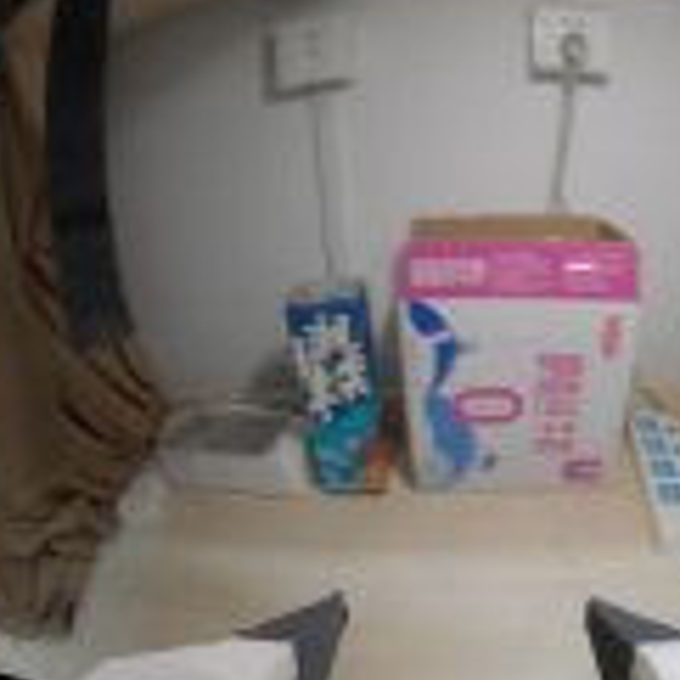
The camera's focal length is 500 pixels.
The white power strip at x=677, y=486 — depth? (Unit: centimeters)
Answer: ~40.7 centimeters
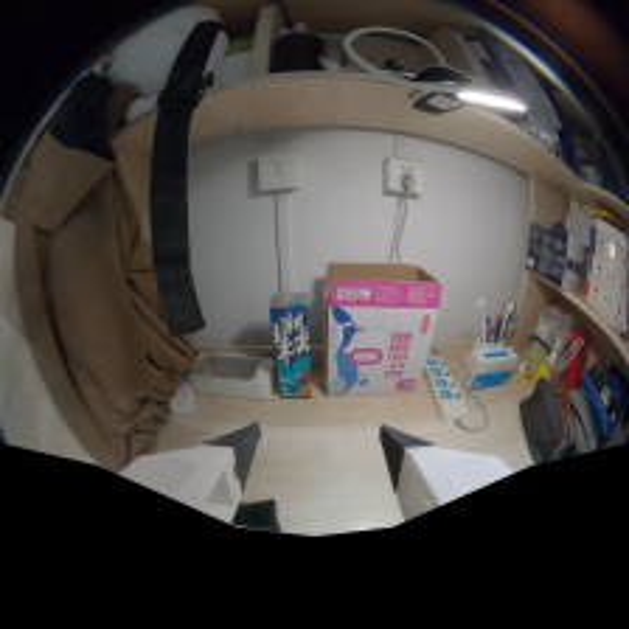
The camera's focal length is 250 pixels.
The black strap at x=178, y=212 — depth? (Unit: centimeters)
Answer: ~23.3 centimeters
